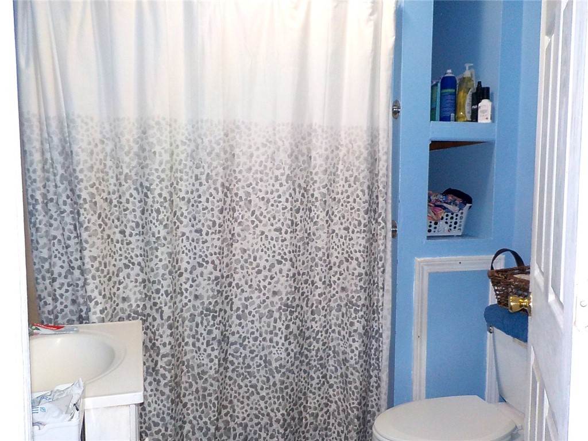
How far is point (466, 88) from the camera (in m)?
2.062
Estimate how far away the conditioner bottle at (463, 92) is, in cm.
208.9
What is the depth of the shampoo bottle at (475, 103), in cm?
212.1
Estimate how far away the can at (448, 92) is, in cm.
206.1
